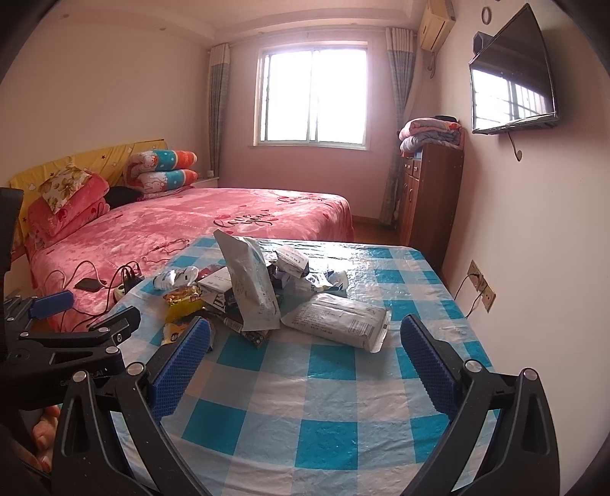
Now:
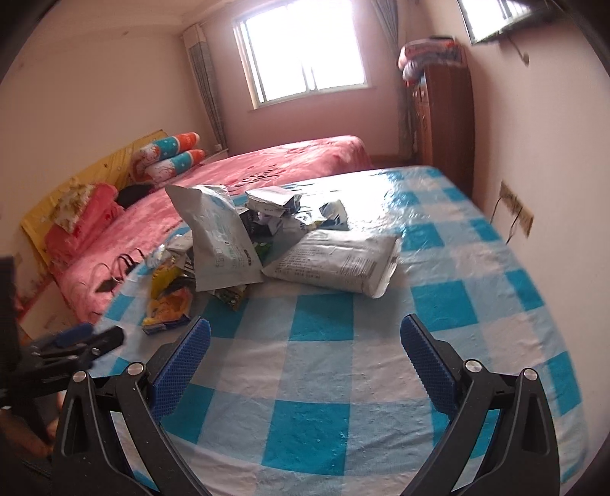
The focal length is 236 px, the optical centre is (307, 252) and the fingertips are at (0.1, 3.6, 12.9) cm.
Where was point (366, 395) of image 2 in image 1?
[368, 416]
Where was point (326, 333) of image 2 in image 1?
[336, 374]
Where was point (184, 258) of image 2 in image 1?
[214, 296]
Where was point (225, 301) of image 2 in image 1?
[250, 340]
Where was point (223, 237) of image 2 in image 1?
[261, 289]
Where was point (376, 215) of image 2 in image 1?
[368, 287]
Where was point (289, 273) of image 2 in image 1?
[305, 326]
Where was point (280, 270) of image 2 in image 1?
[297, 322]
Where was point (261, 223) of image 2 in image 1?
[276, 277]
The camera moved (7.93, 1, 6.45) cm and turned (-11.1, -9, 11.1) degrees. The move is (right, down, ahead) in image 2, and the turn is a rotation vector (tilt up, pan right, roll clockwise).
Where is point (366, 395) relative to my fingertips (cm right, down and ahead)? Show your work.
In image 1: (368, 416)
Lens distortion: too large to triangulate
Depth by eye: about 14.1 cm
Right of the camera: about 4.2 cm
Down from the camera: about 10.1 cm
From the fingertips = (right, down, depth) - fingertips = (4.2, 10.1, 14.1) - (0.1, 3.6, 12.9) = (4.1, 6.5, 1.2) cm
Would closing now pinch that exact spot? no
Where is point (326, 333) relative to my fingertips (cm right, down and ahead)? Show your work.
In image 1: (336, 374)
Lens distortion: too large to triangulate
Depth by eye: about 19.5 cm
Right of the camera: about 1.7 cm
Down from the camera: about 7.0 cm
From the fingertips = (right, down, depth) - fingertips = (1.7, 7.0, 19.5) - (0.1, 3.6, 12.9) = (1.6, 3.4, 6.6) cm
Would closing now pinch that exact spot? no
